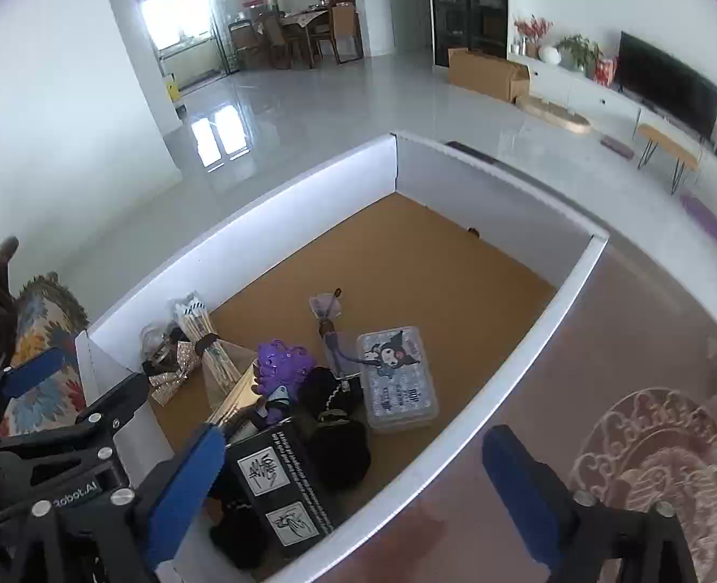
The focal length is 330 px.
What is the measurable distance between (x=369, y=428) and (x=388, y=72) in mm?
3646

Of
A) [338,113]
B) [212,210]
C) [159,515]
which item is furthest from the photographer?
[338,113]

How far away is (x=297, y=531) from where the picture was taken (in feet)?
0.608

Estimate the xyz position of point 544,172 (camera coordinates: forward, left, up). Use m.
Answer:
(1.541, -1.020, 0.690)

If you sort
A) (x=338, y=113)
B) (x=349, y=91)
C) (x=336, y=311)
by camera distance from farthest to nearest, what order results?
(x=349, y=91) > (x=338, y=113) > (x=336, y=311)

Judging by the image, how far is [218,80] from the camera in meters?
3.939

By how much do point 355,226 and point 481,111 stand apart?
2265 millimetres

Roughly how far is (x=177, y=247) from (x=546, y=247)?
147.6cm

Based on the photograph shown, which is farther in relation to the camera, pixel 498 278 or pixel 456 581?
pixel 498 278

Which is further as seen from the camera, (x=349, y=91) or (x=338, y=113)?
(x=349, y=91)

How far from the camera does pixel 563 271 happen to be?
324 millimetres

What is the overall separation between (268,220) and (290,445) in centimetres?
24.2

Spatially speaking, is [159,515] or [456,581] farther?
[456,581]

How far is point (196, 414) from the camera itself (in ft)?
0.956

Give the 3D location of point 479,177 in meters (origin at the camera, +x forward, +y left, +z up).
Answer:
(0.352, -0.139, 0.135)

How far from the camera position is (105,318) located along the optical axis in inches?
10.53

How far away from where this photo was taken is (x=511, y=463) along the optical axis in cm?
8.0

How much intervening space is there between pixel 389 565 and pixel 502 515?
104mm

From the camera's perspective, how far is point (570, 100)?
76.28 inches

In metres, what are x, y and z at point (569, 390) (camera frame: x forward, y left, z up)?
(0.275, -0.215, -0.093)

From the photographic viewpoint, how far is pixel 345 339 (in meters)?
0.294

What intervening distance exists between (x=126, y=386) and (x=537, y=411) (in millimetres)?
325

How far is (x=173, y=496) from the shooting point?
0.215ft
